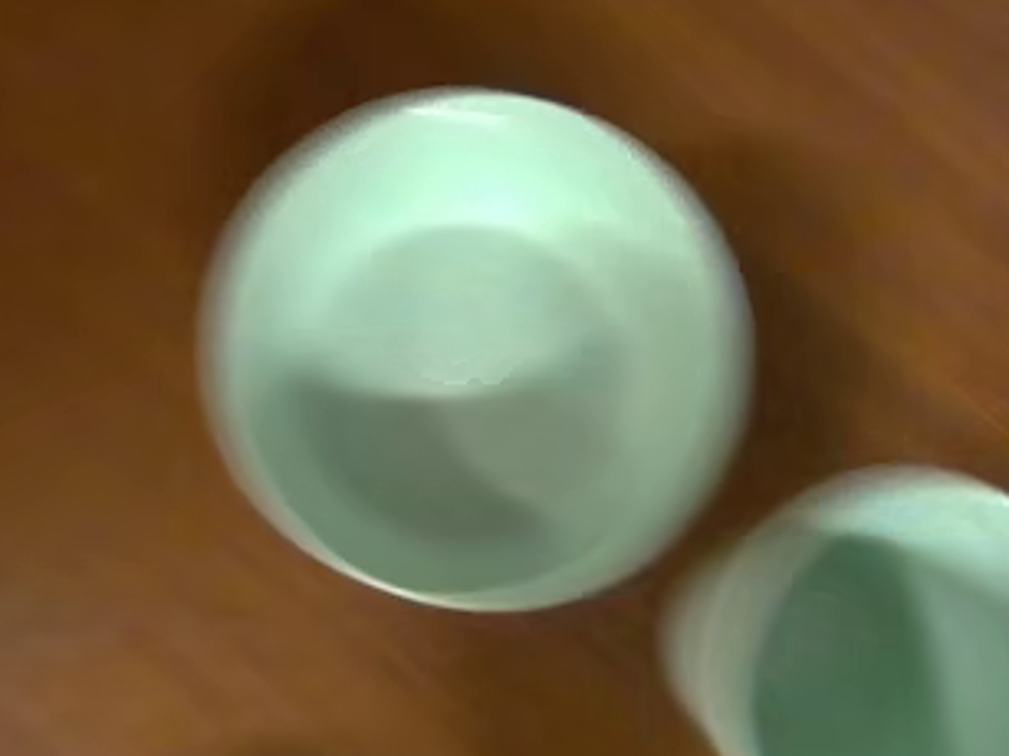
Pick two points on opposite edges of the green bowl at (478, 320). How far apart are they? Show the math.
Actual size ~ 12.5 cm
Edges: (451, 608), (502, 94)
Apparent size = sqrt((502 - 451)**2 + (608 - 94)**2) = 517 px
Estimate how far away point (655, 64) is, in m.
0.300
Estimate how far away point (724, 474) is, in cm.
29.2
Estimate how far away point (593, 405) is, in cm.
29.0
